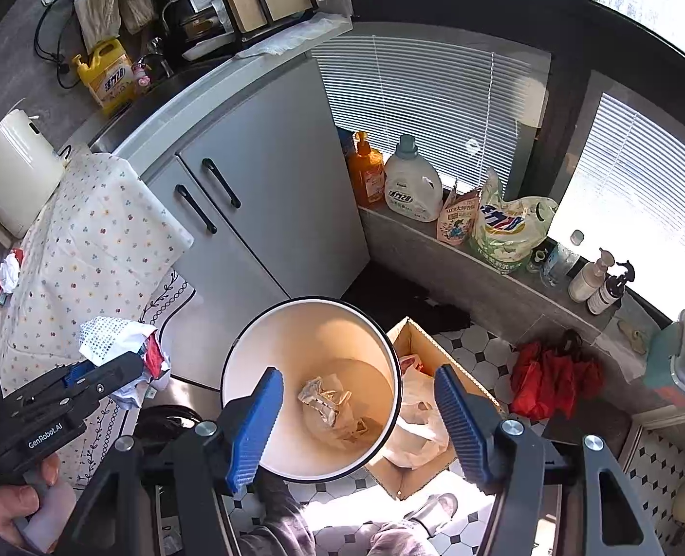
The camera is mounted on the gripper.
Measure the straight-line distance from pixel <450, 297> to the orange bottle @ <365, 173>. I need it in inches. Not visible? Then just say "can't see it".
From pixel <450, 297> to the orange bottle @ <365, 173> it is 20.3 inches.
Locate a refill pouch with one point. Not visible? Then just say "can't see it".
<504, 226>
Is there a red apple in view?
no
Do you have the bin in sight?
yes
